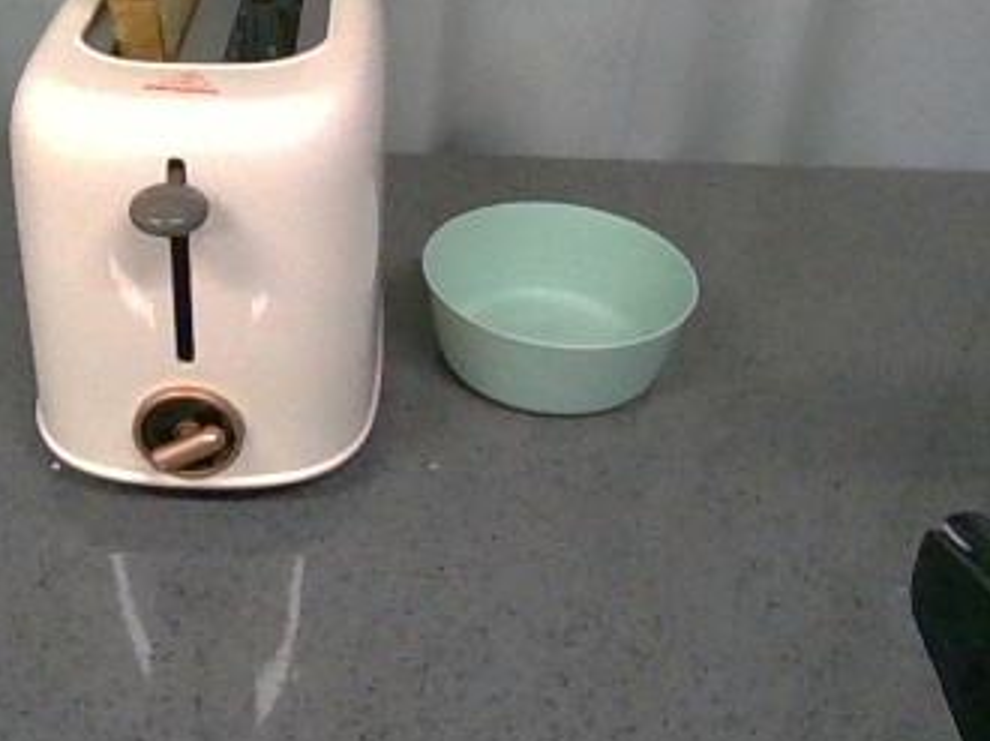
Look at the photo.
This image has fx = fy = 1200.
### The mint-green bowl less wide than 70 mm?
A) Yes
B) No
B

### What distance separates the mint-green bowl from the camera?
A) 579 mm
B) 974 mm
A

